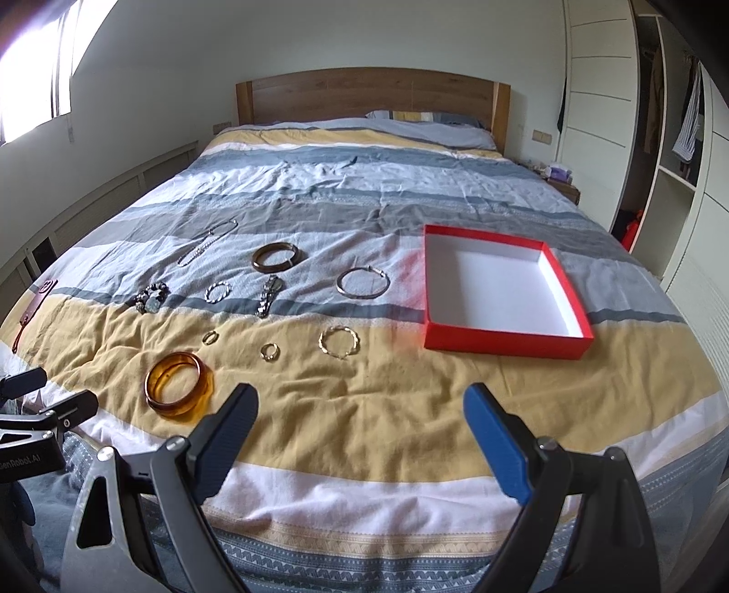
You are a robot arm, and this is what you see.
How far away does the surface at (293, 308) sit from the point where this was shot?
326 mm.
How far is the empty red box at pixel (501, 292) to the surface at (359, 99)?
roughly 1722 mm
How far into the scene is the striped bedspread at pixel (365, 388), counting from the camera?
Somewhere near 247 mm.
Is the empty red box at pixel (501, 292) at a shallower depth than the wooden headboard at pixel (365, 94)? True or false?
True.
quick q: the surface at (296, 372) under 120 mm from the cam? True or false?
False.
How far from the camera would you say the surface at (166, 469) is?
Approximately 53 mm.
